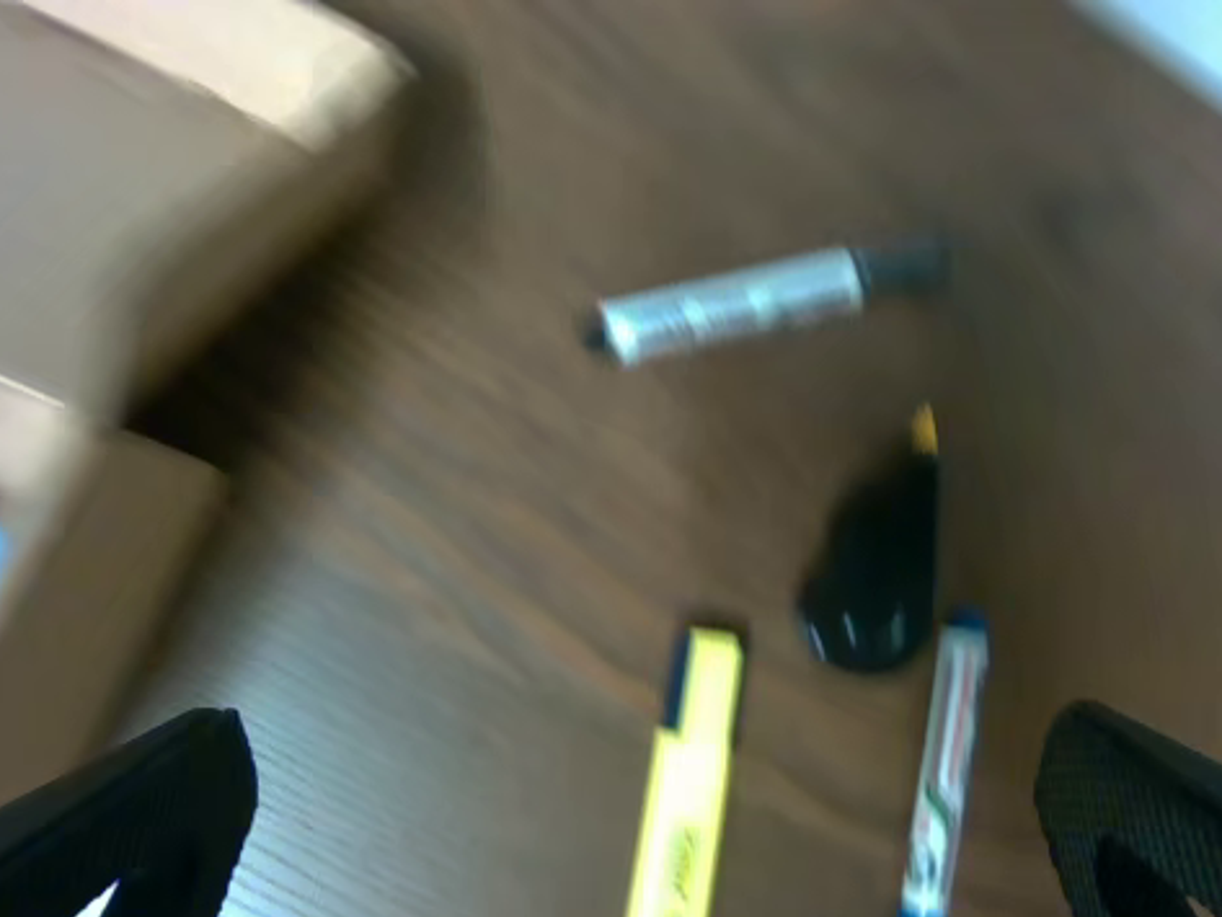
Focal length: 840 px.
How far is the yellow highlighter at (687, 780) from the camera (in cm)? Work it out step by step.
Physical size ≈ 2.6 cm
Opposite edges: (650, 775), (727, 786)
Size in the image = √((727 - 650)² + (786 - 775)²) = 78 px
Depth = focal length · physical size / size in the image = 840 · 2.6 / 78 = 28.0 cm
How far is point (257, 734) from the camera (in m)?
0.261
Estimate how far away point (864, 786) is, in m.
0.293
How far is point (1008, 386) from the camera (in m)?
0.319
